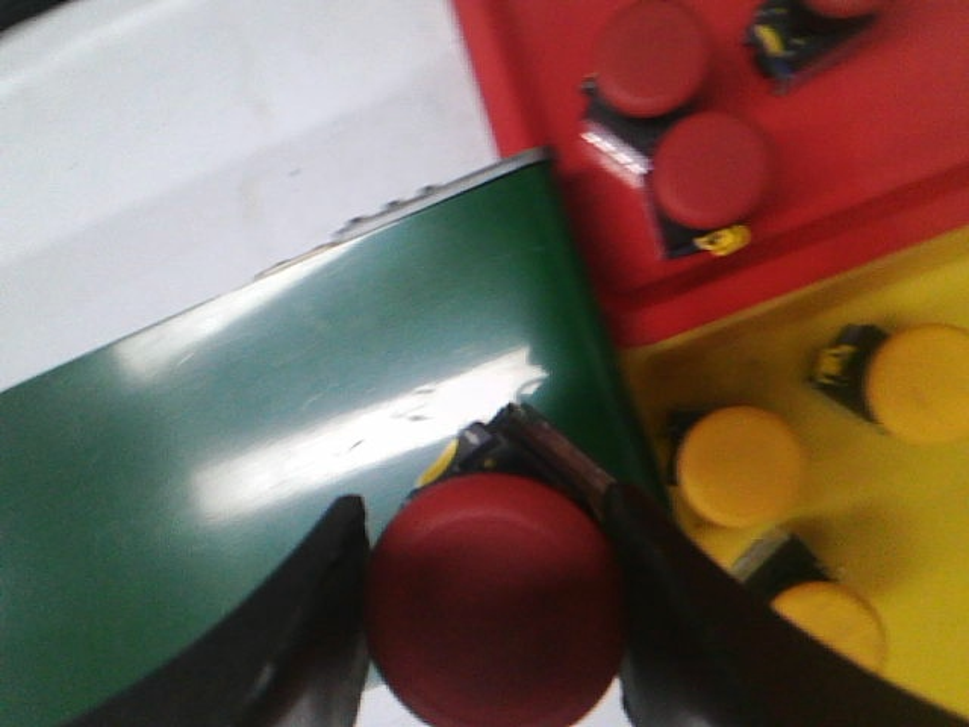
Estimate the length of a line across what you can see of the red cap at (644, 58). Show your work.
Actual size ~ 3.6 cm
Endpoints: (595, 58), (709, 58)
Size in pixels = 709 - 595 = 114 px
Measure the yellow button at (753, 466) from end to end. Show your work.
Actual size ~ 3.9 cm
Endpoints: (677, 466), (804, 466)
Size in pixels = 804 - 677 = 127 px
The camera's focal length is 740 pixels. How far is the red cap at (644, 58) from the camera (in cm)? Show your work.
Depth = focal length * actual size / size in pixels = 740 * 3.6 / 114 = 23.4 cm
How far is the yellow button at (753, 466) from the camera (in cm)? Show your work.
Depth = focal length * actual size / size in pixels = 740 * 3.9 / 127 = 22.7 cm
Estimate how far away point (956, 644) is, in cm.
29.9
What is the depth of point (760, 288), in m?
0.280
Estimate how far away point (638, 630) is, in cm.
9.5
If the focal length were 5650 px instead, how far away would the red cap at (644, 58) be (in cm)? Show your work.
Depth = focal length * actual size / size in pixels = 5650 * 3.6 / 114 = 178.4 cm
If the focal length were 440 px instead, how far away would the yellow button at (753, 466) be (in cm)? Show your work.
Depth = focal length * actual size / size in pixels = 440 * 3.9 / 127 = 13.5 cm
